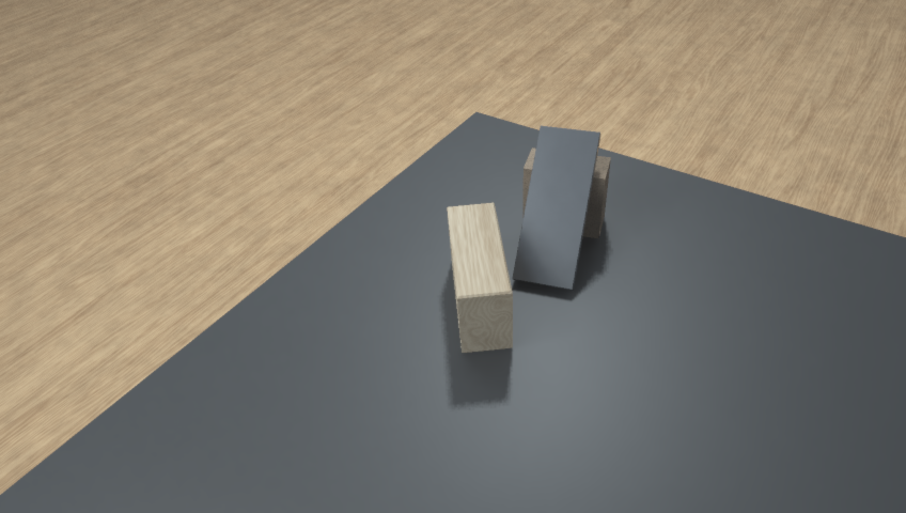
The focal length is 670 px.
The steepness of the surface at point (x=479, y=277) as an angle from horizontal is 0 deg.
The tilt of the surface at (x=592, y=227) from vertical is 0 deg.
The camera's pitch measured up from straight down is 48 deg.
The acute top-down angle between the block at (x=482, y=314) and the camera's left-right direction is 86 deg.
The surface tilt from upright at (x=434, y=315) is 90 deg.
